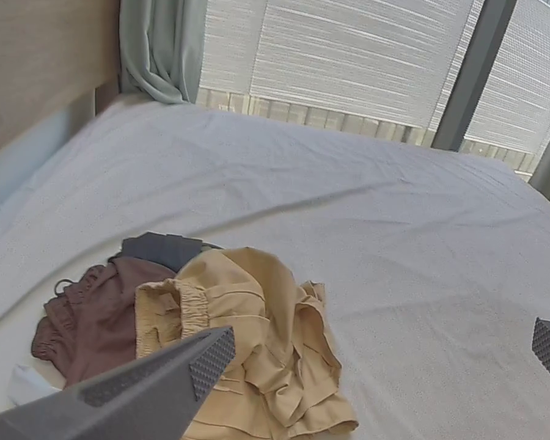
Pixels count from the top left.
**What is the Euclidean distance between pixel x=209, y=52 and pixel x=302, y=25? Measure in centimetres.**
Somewhere around 42.1 centimetres.

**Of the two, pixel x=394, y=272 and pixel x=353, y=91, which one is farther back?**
That would be pixel x=353, y=91.

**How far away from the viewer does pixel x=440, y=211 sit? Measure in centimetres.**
91.4 centimetres, roughly.

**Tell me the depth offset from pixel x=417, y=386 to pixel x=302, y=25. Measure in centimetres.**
Around 77.7 centimetres, I think.

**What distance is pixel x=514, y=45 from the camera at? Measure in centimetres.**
It's roughly 116.4 centimetres from the lens.

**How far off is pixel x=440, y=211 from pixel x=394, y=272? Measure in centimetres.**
My estimate is 38.4 centimetres.

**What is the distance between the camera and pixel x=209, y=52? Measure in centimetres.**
Roughly 129.0 centimetres.

